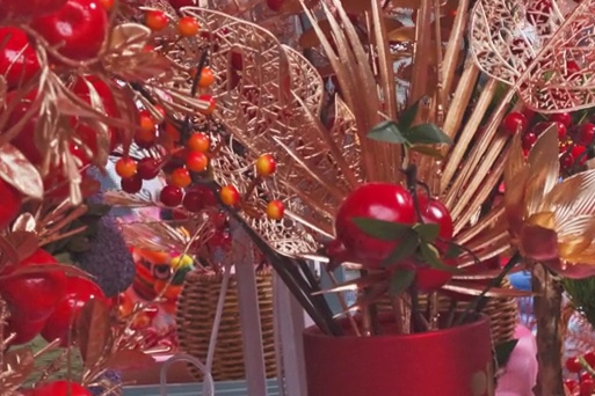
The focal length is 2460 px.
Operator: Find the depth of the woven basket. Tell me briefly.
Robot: Looks like 2.59 m.
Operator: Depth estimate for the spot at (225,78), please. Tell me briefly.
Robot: Close to 1.77 m.
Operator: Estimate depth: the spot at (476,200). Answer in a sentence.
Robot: It's 1.77 m away.
